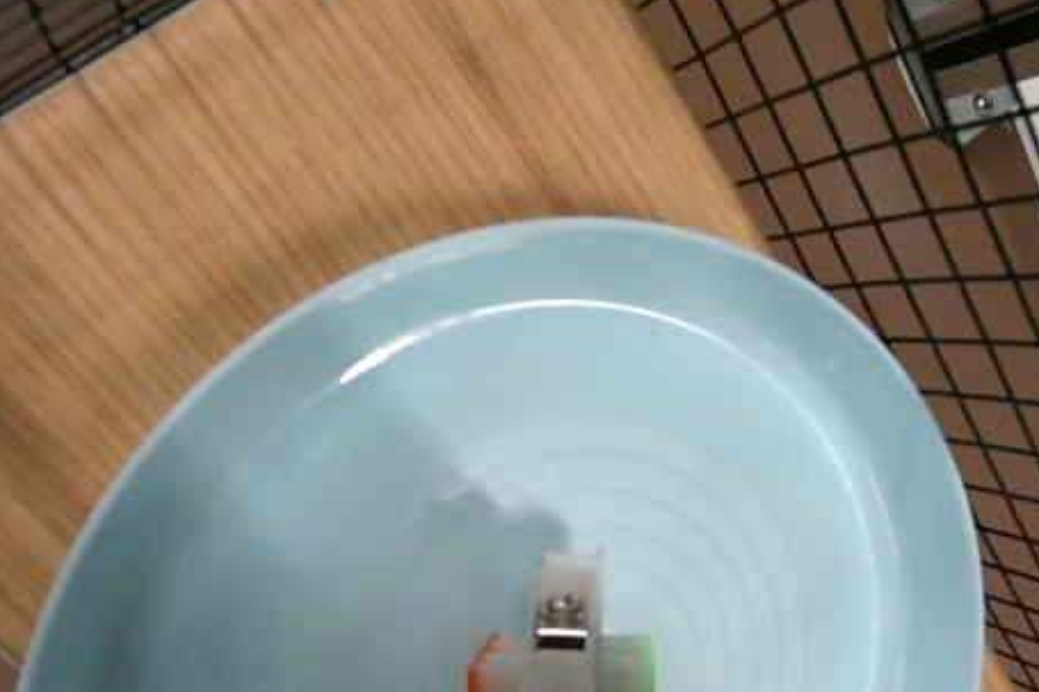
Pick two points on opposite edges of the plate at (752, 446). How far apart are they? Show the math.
Actual size ≈ 16.6 cm
Edge pixels: (57, 586), (970, 512)
Size in pixels = sqrt((970 - 57)^2 + (586 - 512)^2) = 916 px
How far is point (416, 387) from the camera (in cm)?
15.0
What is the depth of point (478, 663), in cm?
14.7
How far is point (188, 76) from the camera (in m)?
0.14
